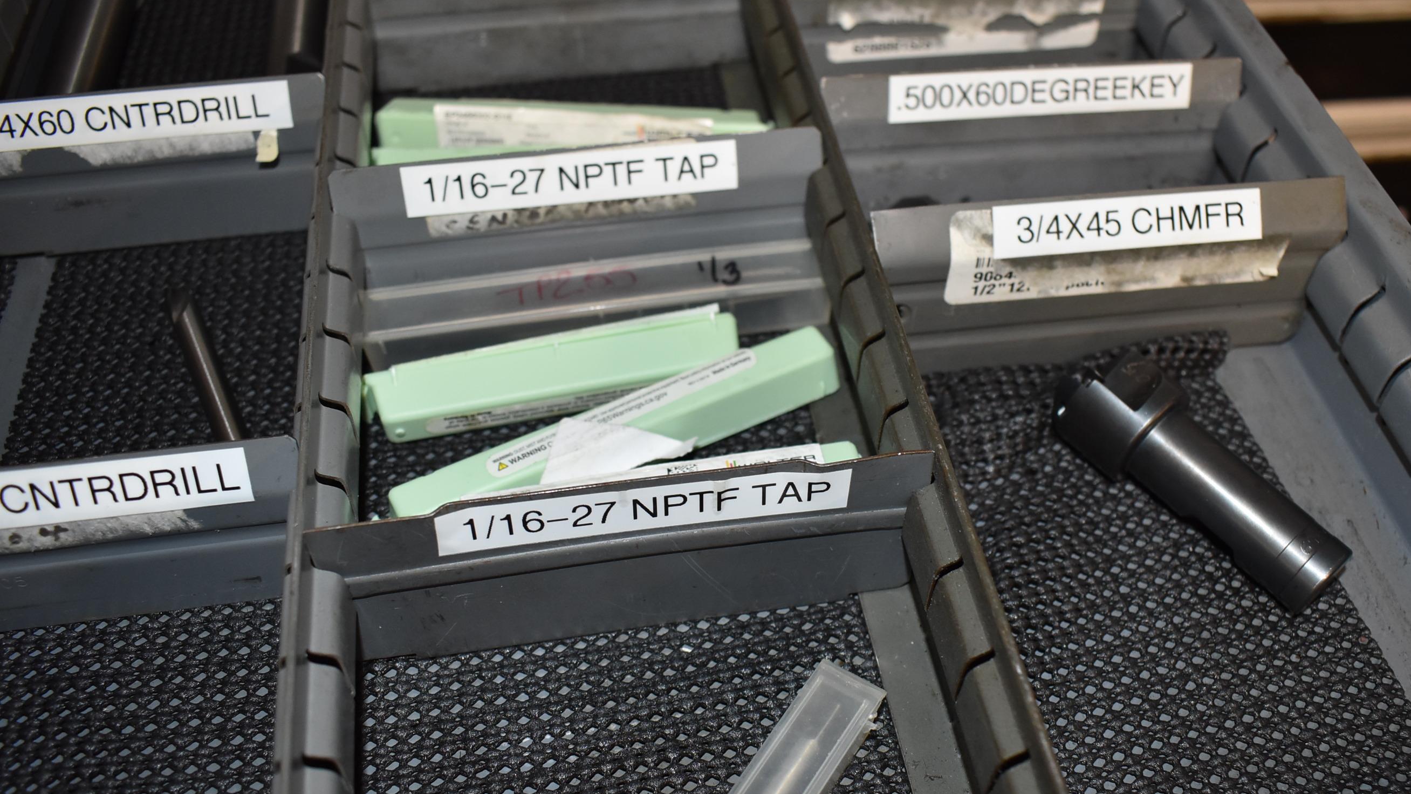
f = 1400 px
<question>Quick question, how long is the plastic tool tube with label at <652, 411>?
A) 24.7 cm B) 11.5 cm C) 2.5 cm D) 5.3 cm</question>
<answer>B</answer>
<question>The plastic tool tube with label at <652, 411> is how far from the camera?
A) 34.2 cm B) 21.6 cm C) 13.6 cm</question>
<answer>A</answer>
